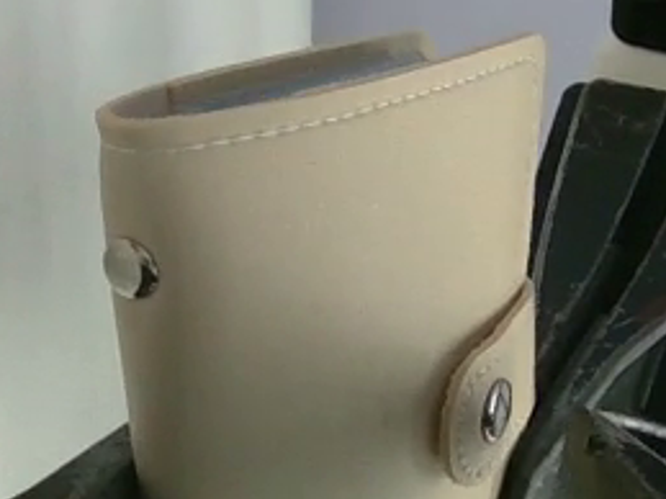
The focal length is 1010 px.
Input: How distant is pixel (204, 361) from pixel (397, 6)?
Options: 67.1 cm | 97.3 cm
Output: 67.1 cm
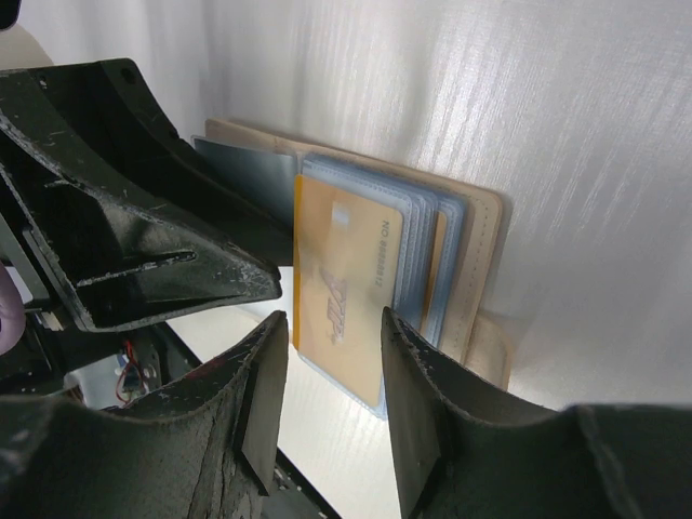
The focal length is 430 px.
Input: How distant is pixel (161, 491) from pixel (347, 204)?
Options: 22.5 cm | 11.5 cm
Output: 11.5 cm
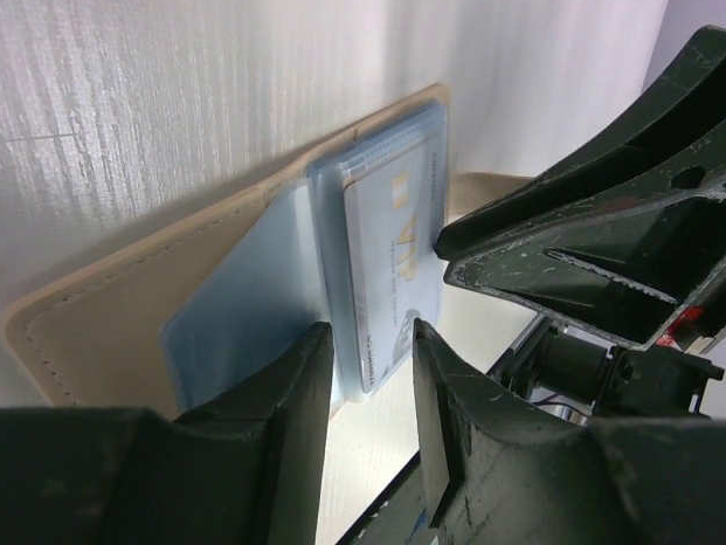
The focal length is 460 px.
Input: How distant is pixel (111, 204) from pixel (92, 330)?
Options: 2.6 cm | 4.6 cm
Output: 2.6 cm
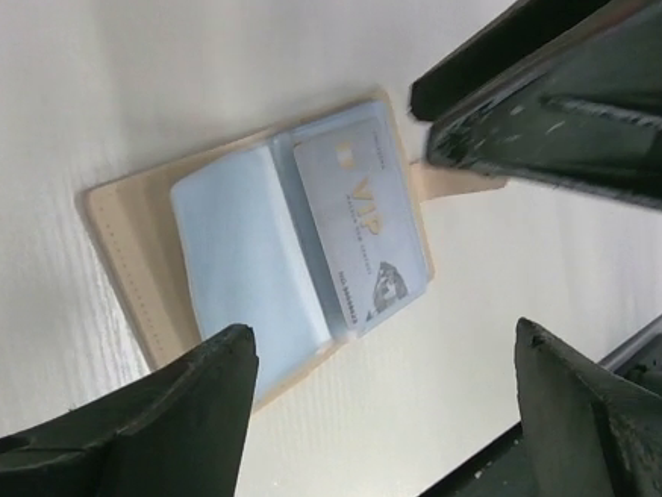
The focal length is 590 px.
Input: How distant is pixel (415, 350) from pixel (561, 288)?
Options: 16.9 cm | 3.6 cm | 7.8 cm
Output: 16.9 cm
